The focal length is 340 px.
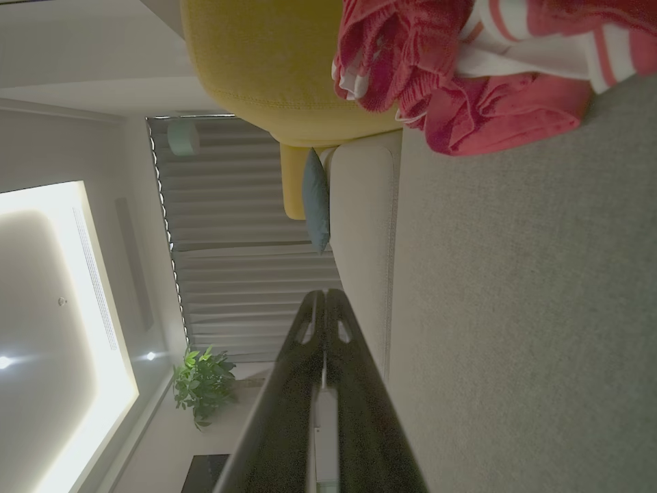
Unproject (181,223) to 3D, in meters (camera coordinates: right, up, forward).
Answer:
(-1.706, 0.264, 3.906)

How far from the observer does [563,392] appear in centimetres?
15.0

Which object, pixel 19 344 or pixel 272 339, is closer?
pixel 19 344

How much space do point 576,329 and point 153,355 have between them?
4623 millimetres

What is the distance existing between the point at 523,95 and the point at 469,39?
3.7 centimetres

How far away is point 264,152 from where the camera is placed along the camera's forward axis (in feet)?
12.341

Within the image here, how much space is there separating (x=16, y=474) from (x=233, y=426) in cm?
172.0

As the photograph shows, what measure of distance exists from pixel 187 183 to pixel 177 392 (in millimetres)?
2291

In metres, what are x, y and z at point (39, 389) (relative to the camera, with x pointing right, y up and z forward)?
(-2.061, -1.015, 2.221)

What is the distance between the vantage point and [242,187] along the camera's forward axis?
12.614 ft

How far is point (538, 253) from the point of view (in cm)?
16.6

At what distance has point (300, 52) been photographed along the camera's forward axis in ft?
1.630

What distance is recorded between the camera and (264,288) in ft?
13.607

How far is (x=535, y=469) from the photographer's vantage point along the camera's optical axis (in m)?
0.166

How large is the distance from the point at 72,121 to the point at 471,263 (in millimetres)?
3612

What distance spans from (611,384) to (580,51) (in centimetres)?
12.7

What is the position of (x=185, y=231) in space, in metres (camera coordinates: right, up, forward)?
(-1.679, 0.170, 3.930)

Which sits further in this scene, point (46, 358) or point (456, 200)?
point (46, 358)

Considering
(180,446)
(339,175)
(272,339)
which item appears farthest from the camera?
(272,339)

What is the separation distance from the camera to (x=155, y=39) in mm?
1670

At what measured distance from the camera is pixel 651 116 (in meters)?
0.115

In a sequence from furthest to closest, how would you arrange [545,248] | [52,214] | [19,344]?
[52,214]
[19,344]
[545,248]

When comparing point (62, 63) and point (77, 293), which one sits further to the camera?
point (77, 293)
